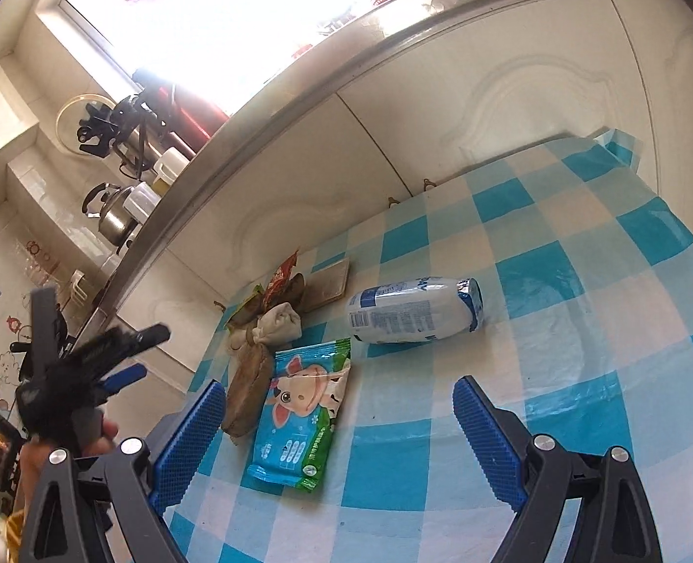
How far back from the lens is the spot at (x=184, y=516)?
Roughly 20.6 centimetres.

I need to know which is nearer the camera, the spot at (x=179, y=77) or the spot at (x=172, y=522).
The spot at (x=172, y=522) is closer.

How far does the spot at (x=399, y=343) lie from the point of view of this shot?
Close to 22.0 centimetres.

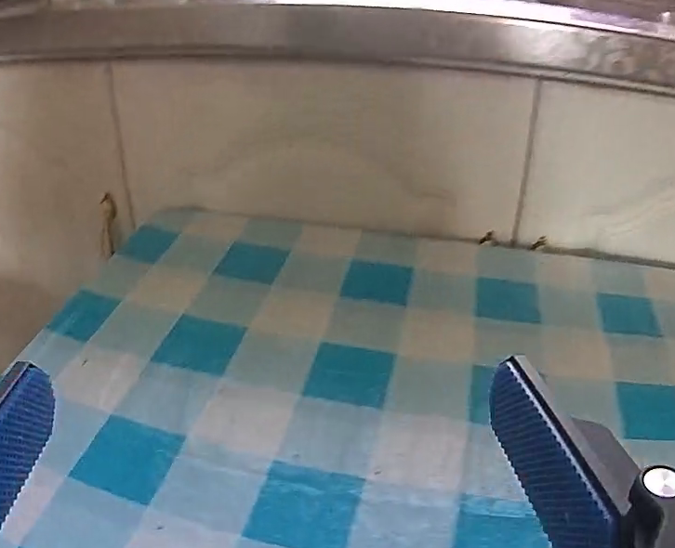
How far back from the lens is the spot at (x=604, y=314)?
Roughly 44.7 centimetres.

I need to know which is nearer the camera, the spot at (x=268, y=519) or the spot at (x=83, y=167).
The spot at (x=268, y=519) is closer.

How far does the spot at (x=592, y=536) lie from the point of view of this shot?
Close to 7.9 centimetres.

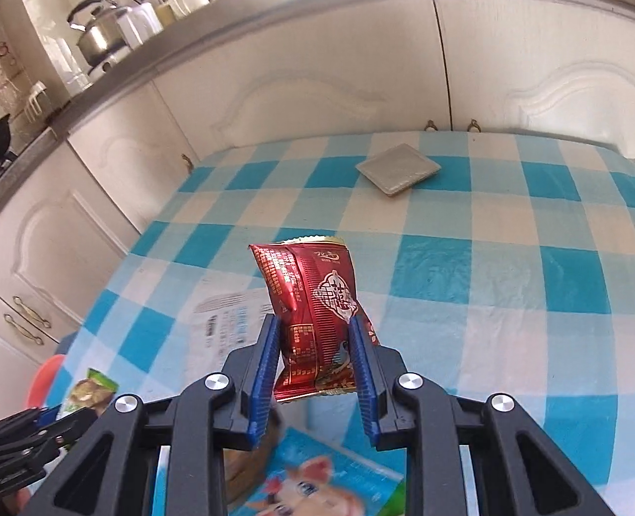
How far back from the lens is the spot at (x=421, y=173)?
Roughly 25.7 centimetres.

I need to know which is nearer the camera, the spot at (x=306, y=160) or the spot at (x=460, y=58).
The spot at (x=460, y=58) is closer.

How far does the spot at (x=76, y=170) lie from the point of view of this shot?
Close to 58.4 centimetres.

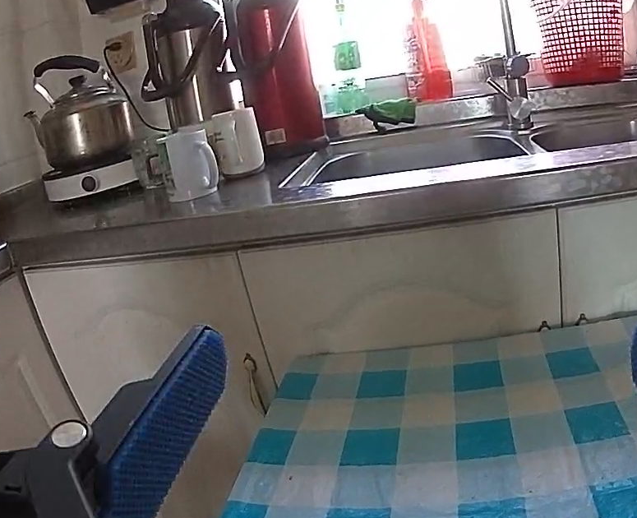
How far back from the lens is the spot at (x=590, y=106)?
Roughly 92.9 centimetres.

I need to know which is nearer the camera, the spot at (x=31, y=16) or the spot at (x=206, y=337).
The spot at (x=206, y=337) is closer.

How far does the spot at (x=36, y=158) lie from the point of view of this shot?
Close to 110.1 centimetres.

